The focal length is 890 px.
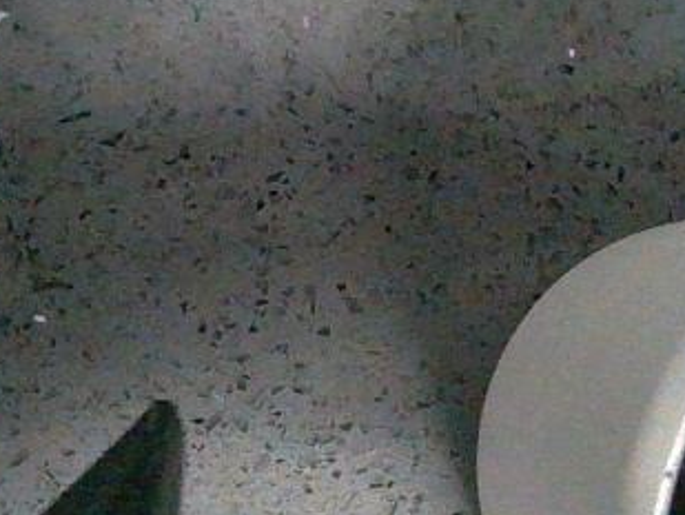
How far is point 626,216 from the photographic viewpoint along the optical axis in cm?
16.3

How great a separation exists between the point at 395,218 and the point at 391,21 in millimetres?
37

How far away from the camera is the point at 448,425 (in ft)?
0.514

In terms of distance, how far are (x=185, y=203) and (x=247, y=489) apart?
0.051 metres

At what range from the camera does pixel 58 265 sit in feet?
0.506

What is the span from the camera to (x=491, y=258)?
16.0cm

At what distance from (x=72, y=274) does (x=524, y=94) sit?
88mm

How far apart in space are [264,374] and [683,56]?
3.85 inches

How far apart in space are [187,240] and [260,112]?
0.027m

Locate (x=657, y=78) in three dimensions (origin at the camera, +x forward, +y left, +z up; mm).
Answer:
(166, -59, 33)

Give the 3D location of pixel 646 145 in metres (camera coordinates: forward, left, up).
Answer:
(0.165, -0.056, 0.021)

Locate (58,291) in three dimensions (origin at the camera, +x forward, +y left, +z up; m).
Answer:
(0.154, 0.050, -0.006)

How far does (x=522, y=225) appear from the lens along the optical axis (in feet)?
0.528

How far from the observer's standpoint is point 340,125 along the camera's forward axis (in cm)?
16.0

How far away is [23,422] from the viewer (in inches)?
5.94

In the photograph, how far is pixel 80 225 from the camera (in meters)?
0.155

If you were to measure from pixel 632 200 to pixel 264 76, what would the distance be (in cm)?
7.1

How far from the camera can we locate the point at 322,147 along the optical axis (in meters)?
0.160
